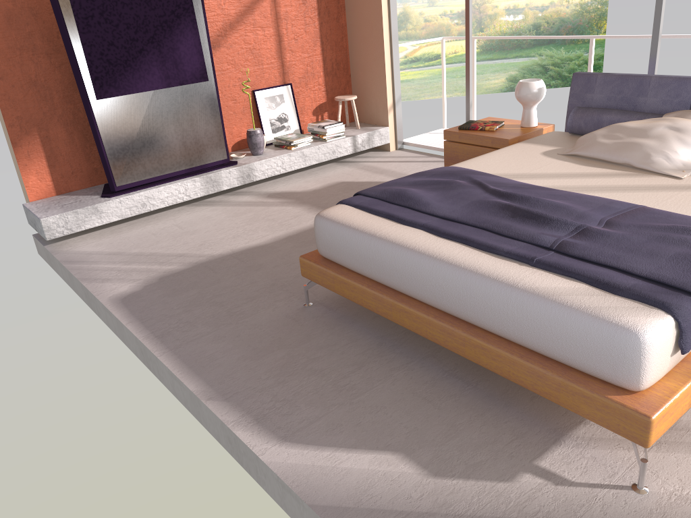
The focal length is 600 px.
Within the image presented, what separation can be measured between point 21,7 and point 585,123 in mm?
4232

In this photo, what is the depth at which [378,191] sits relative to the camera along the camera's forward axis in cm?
329

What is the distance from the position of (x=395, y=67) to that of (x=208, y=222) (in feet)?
8.84

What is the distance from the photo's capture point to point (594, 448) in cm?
221

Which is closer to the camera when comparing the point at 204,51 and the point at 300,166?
the point at 204,51

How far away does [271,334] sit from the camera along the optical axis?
125 inches

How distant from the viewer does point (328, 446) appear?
2346 mm

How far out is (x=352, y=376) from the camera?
9.05 feet

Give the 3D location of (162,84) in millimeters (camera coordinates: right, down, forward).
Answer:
(-1506, -1434, 4919)

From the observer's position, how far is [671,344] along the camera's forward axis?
1.98 m

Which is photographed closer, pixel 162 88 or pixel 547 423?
pixel 547 423

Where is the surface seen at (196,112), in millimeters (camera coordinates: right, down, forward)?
(-1286, -1257, 5148)

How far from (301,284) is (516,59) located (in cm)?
2108

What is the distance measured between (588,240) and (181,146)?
3.70 metres

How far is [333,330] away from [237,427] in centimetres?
83

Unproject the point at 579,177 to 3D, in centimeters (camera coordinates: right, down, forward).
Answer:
(130, -45, 332)

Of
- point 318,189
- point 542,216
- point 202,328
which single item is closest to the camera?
point 542,216

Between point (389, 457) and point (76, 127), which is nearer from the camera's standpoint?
point (389, 457)

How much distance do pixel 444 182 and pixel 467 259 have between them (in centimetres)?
97

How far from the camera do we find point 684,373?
81.8 inches

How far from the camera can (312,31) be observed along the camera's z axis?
618 cm

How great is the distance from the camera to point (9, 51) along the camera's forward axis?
4.57 meters

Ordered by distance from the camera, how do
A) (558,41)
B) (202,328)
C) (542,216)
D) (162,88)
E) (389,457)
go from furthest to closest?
(558,41), (162,88), (202,328), (542,216), (389,457)
